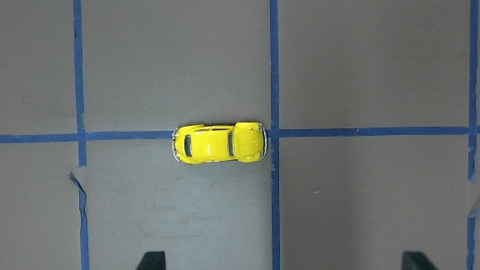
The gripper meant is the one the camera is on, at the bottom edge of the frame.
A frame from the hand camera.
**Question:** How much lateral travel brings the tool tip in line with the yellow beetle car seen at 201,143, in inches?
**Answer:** left 3 inches

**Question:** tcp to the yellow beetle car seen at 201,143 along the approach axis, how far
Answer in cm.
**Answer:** 29 centimetres

